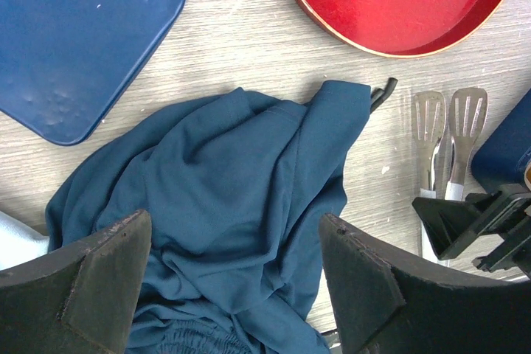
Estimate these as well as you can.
* **L/R of the red tray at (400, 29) w.r.t. gripper:** right
* **the navy box lid at (49, 57) lateral displacement from the gripper axis (centimetres):** left by 15.5
* **the dark blue cloth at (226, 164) lateral displacement from the gripper axis (centimetres):** left by 0.8
* **the red tray camera depth (centimetres):** 33.9
